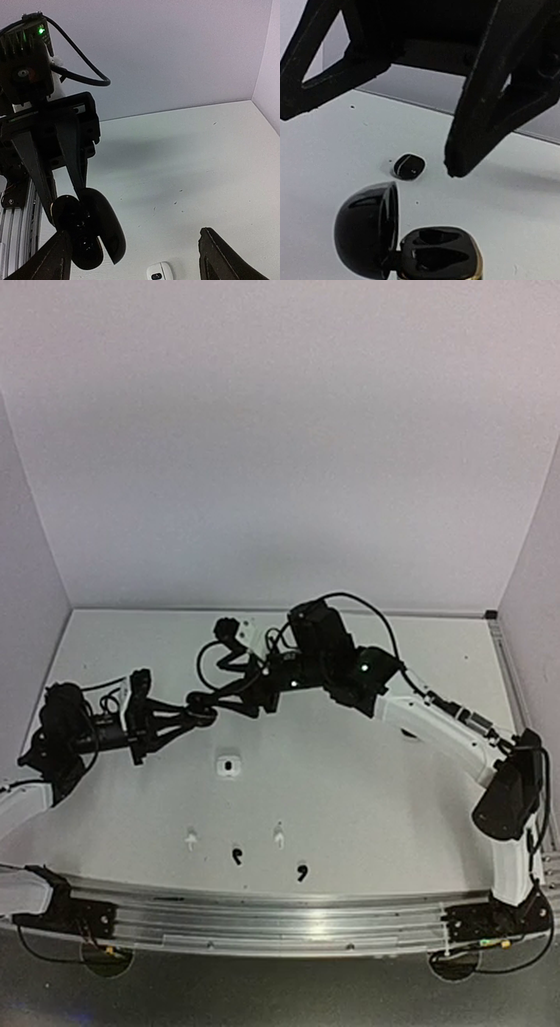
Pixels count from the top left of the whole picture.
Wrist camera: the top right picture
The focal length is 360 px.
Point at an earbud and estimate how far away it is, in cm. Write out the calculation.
Pixel: (409, 166)
Edge pixels: (396, 161), (421, 173)
Size in pixels = √((421 - 396)² + (173 - 161)²) = 28 px
Actual size ≈ 4.7 cm
Distance = focal length · actual size / size in pixels = 360 · 4.7 / 28 = 60.4 cm
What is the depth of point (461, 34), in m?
0.165
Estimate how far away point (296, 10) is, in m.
0.730
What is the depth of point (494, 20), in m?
0.108
